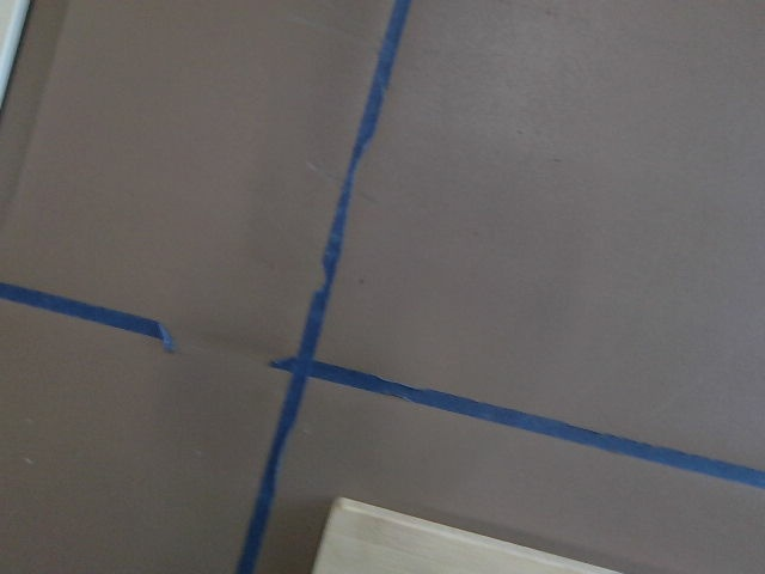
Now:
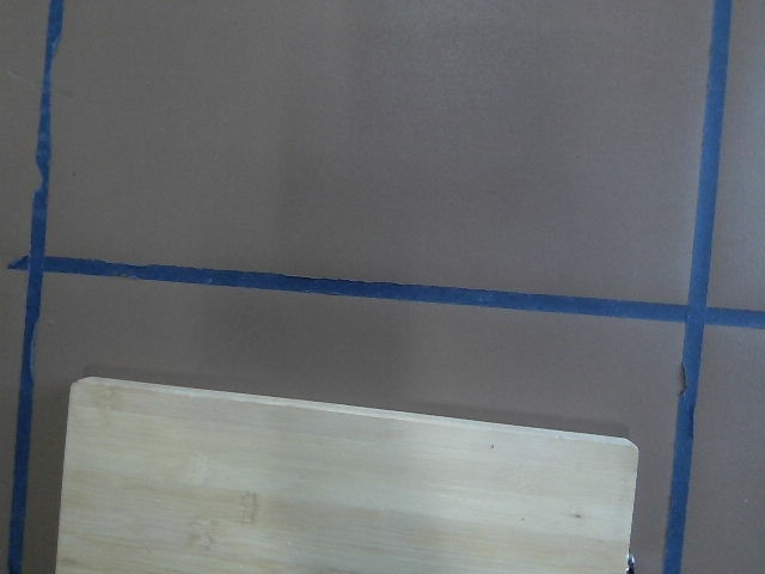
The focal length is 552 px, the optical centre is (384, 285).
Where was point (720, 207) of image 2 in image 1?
out of view
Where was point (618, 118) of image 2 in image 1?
out of view
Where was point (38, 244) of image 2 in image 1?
[308, 347]
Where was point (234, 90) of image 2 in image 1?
[543, 228]
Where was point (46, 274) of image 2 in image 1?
[310, 379]
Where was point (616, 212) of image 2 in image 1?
out of view
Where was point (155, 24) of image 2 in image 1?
[472, 147]
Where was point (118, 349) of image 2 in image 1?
[377, 473]
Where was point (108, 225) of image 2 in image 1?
[388, 340]
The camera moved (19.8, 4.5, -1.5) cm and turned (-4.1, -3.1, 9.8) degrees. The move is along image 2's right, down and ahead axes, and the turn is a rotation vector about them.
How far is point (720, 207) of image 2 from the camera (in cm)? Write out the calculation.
Match in image 1: out of view, so can't triangulate
Estimated depth ≈ 32.2 cm
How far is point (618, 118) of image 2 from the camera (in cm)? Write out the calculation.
Match in image 1: out of view, so can't triangulate
Estimated depth ≈ 32.6 cm
